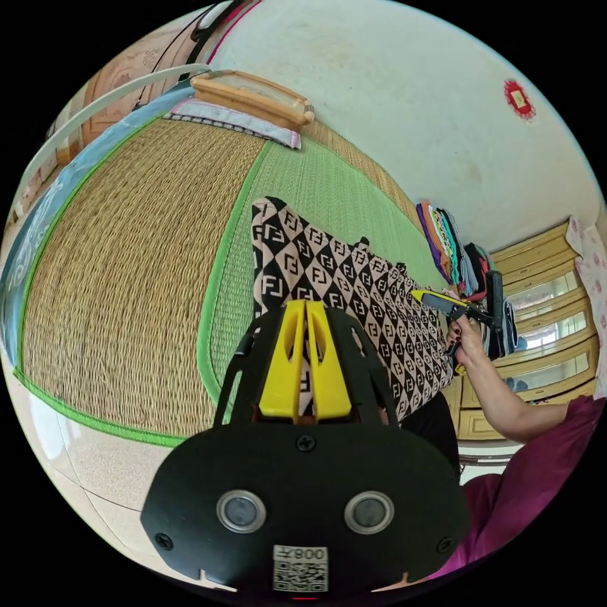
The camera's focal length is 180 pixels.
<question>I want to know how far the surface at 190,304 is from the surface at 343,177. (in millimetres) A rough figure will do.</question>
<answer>644</answer>
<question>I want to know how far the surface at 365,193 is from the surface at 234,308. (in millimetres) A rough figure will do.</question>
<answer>675</answer>
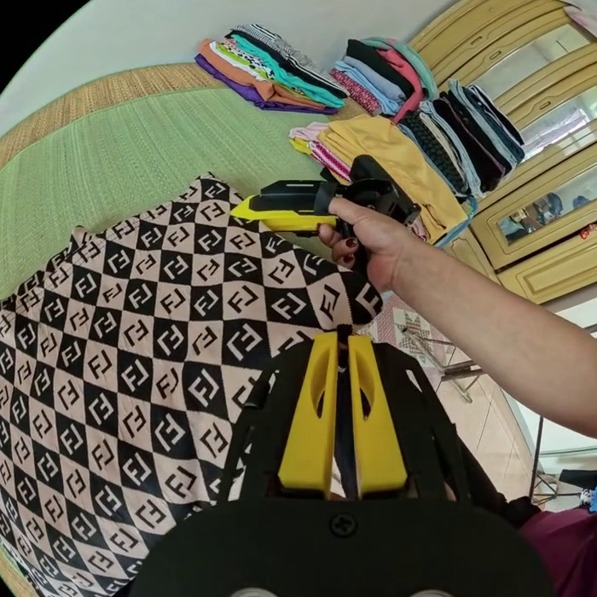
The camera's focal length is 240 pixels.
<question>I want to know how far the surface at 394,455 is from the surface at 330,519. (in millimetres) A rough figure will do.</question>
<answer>29</answer>
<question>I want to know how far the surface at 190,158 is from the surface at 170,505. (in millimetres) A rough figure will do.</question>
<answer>590</answer>
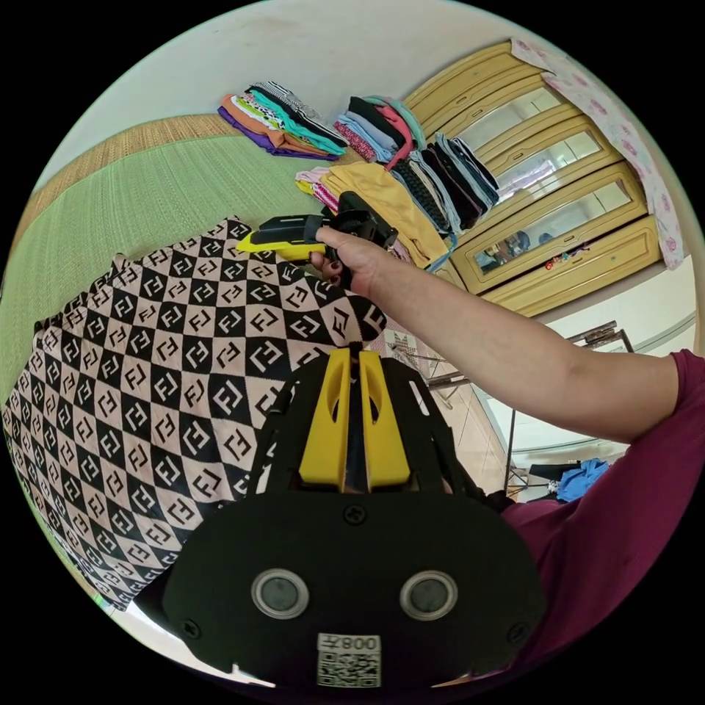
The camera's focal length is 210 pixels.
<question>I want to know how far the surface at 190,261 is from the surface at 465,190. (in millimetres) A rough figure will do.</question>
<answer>1275</answer>
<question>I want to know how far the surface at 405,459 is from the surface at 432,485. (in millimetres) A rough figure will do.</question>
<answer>14</answer>
